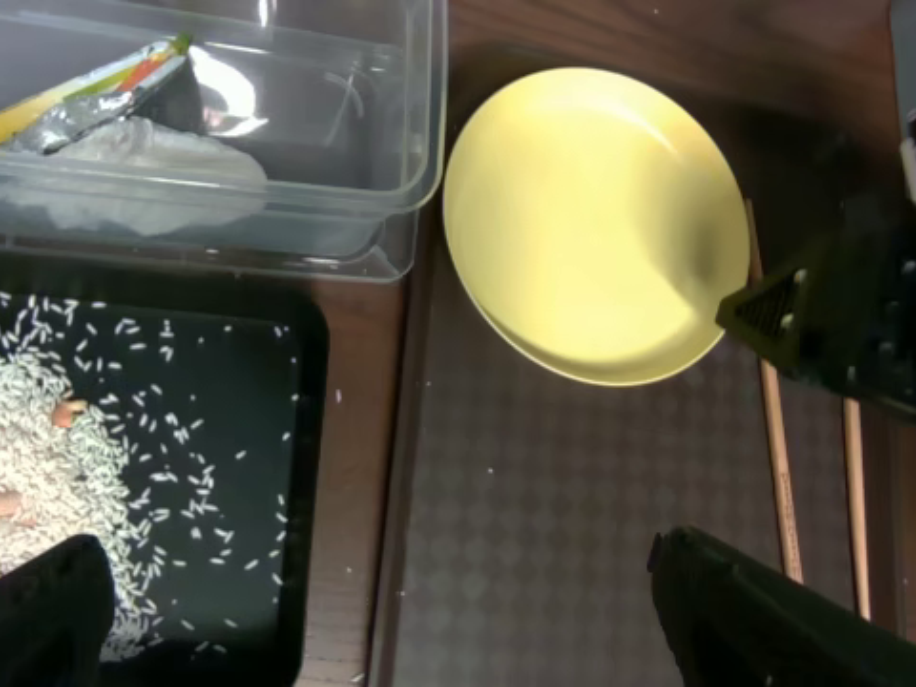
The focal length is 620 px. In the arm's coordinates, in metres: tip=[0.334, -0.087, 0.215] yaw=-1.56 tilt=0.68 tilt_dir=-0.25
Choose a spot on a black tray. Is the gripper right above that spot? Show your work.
Black tray: at (243, 378)
Going straight down, the gripper lands at: (282, 496)
Offset right in the image ≈ -0.022 m
Offset up in the image ≈ 0.057 m
Image right, in the arm's axes = (cos(yaw), sin(yaw)) = (cos(-1.56), sin(-1.56)) = (0.011, -1.000)
Image up, in the arm's axes = (-sin(yaw), cos(yaw)) = (1.000, 0.011)
Move = offset right × image right + offset up × image up = -0.022 × (0.011, -1.000) + 0.057 × (1.000, 0.011) = (0.057, 0.023) m
Goal = tip + move = (0.334, -0.087) + (0.057, 0.023) = (0.391, -0.064) m
Distance to move = √(0.057² + 0.023²) = 0.061 m
Lined up (within 0.02 m)? 0.061 ≥ 0.02, so no
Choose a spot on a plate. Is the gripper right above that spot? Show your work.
Plate: at (598, 228)
Going straight down, the gripper lands at: (282, 496)
Offset right in the image ≈ 0.176 m
Offset up in the image ≈ 0.154 m
Image right, in the arm's axes = (cos(yaw), sin(yaw)) = (cos(-1.56), sin(-1.56)) = (0.011, -1.000)
Image up, in the arm's axes = (-sin(yaw), cos(yaw)) = (1.000, 0.011)
Move = offset right × image right + offset up × image up = 0.176 × (0.011, -1.000) + 0.154 × (1.000, 0.011) = (0.156, -0.174) m
Goal = tip + move = (0.334, -0.087) + (0.156, -0.174) = (0.490, -0.261) m
Distance to move = √(0.156² + (-0.174)²) = 0.234 m
Lined up (within 0.02 m)? 0.234 ≥ 0.02, so no
